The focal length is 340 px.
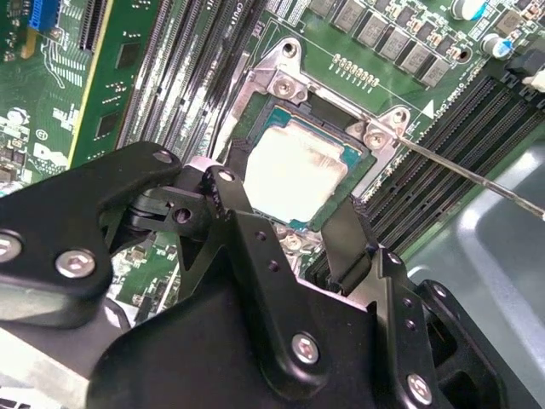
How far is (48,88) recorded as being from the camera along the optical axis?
0.471 ft

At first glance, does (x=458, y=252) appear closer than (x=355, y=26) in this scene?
No

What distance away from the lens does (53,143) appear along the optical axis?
0.16m

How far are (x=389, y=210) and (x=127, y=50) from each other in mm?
138

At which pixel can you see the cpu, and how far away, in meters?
[294, 169], 0.154 meters

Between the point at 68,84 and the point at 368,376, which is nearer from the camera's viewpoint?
the point at 368,376

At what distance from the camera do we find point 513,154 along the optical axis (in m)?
0.16

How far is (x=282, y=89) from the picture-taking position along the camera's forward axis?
136 mm

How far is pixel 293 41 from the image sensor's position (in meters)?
0.13

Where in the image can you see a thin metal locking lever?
[476, 178]

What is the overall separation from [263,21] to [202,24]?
0.076 ft

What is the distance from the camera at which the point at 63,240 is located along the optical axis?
62 mm

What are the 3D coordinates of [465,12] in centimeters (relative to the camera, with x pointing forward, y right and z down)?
(11.7, 6.8, -6.7)

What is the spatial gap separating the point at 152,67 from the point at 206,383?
0.12m

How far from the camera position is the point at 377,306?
93mm

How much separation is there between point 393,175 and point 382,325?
9.8 centimetres

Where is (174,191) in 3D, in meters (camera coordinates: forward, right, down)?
(0.100, -0.029, -0.003)

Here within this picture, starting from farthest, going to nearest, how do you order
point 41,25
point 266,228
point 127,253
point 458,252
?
point 127,253
point 458,252
point 41,25
point 266,228

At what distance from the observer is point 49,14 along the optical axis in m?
0.12
